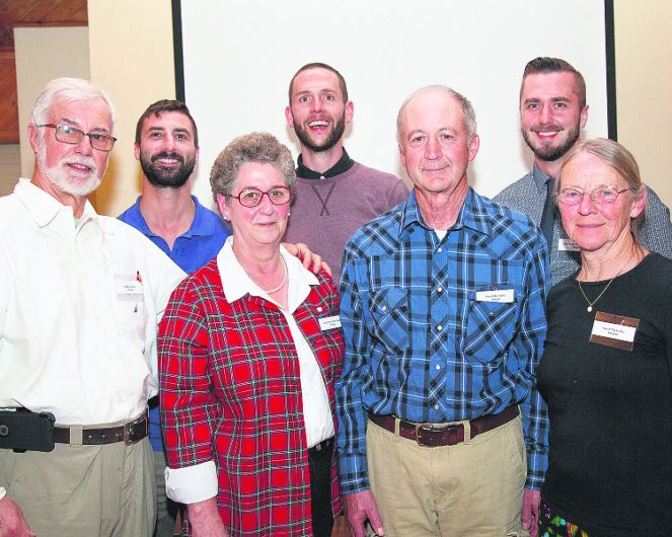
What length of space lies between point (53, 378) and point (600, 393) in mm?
1633

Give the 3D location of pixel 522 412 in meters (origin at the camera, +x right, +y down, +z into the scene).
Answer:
(0.65, 0.50, 2.23)

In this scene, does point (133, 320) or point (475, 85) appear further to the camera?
point (475, 85)

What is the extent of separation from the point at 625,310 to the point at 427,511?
2.96ft

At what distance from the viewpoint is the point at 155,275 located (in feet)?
8.04

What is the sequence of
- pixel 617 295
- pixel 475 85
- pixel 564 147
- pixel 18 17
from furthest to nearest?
pixel 18 17
pixel 475 85
pixel 564 147
pixel 617 295

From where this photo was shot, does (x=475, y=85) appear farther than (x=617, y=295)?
Yes

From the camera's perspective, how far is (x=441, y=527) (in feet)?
7.01

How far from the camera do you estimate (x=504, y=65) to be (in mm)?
3832

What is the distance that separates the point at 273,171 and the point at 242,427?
0.84 metres

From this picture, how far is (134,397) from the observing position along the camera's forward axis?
210 cm

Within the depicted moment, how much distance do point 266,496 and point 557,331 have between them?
1055 millimetres

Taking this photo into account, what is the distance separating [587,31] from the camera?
3.82 m

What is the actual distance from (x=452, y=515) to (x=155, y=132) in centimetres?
217

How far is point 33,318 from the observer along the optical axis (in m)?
1.98

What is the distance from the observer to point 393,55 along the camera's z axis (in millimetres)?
3824

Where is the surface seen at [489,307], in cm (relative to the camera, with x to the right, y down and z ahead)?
(50, 13, 212)

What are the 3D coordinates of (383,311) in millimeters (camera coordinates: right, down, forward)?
(161, 145, 2162)

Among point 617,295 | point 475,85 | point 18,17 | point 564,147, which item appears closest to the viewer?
point 617,295

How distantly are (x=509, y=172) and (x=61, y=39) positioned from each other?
13.1 ft

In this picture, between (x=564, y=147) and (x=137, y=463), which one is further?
(x=564, y=147)

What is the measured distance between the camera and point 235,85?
12.6ft

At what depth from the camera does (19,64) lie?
18.0 feet
